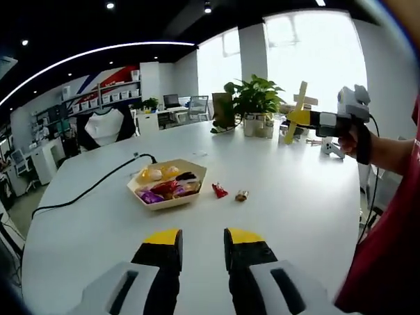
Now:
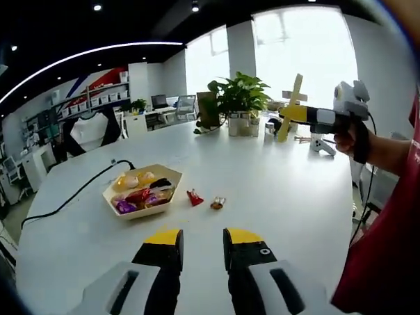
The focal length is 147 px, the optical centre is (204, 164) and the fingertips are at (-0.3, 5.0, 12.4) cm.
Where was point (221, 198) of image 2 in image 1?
[244, 191]
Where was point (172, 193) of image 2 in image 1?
[200, 185]
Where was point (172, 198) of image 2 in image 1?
[200, 190]
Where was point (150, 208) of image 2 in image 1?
[177, 199]
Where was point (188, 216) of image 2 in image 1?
[213, 207]
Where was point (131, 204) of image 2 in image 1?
[158, 195]
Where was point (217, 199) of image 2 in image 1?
[241, 192]
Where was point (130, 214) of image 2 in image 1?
[156, 204]
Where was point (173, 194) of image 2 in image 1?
[201, 186]
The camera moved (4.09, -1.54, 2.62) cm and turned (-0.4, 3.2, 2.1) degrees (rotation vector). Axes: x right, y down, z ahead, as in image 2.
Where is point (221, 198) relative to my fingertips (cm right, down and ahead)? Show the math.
Match in image 1: (244, 191)
Lens distortion: too large to triangulate
Depth by eye: about 32.4 cm
Right of the camera = (x - centre x) * depth / focal length = (221 - 204) * 32.4 / 147 = 3.7 cm
Down from the camera = (y - centre y) * depth / focal length = (198 - 164) * 32.4 / 147 = 7.5 cm
Offset = (right, down, depth) - fingertips = (3.7, 7.5, 32.4) - (-0.3, 5.0, 12.4) = (4.0, 2.5, 20.0) cm
Would the fingertips close on that exact spot? no
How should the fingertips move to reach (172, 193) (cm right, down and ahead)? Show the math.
Match in image 1: (200, 185)
Lens distortion: small
Corrected for the turn = (200, 185) rotated by (0.4, -3.2, -2.1) degrees = (193, 184)
Parallax in x = 193 - 172 = 21 px
Pixels from centre = 193 - 204 = -11 px
Depth = (focal length * move right - pixels from centre * move ahead) / parallax = (147 * 4.09 - (-11) * 2.62) / 21 = (601.23 - (-28.82)) / 21 = 630.05 / 21 = 30.0 cm
Right of the camera: about -6.7 cm
Down from the camera: about 6.1 cm
Offset = (right, down, depth) - fingertips = (-6.7, 6.1, 30.0) - (-0.3, 5.0, 12.4) = (-6.4, 1.1, 17.6) cm
Would the fingertips close on that exact spot? no
